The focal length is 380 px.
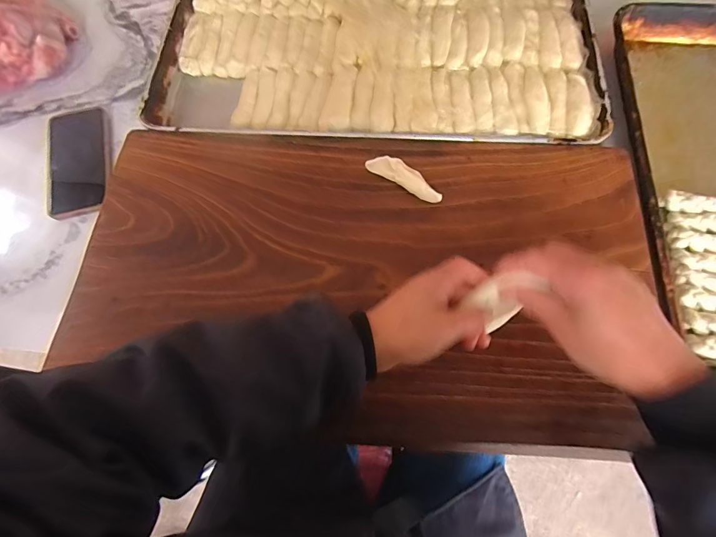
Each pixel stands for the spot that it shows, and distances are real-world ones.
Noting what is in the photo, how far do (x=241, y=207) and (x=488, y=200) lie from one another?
28.2 cm

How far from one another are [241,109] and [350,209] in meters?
0.236

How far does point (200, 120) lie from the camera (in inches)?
22.42

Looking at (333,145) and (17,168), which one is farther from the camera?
(17,168)

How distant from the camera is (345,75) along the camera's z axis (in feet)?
1.743

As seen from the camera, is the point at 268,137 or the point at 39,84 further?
the point at 39,84

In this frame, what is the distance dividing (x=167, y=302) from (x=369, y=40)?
1.423 ft

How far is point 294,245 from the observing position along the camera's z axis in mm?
425

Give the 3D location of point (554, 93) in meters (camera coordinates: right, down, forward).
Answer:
(0.252, -0.224, 0.493)

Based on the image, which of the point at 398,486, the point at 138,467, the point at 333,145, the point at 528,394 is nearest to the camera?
the point at 138,467

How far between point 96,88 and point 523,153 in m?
0.617

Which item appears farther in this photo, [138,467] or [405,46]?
[405,46]

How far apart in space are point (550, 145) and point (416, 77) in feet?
0.639

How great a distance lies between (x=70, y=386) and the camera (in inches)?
9.03

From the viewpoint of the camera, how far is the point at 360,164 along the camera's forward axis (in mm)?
458

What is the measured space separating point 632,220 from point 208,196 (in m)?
0.476

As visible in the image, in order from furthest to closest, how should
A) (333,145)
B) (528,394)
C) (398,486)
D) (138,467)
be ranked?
(398,486) > (333,145) > (528,394) > (138,467)

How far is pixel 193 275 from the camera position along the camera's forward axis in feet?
1.371

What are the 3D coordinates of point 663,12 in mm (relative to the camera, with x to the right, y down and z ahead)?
(435, -365, 549)

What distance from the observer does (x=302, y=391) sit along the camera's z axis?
10.54 inches

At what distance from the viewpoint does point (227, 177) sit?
458 millimetres

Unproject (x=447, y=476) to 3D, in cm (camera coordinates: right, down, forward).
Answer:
(12.6, 29.5, 54.6)

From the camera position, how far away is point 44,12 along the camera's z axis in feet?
1.882
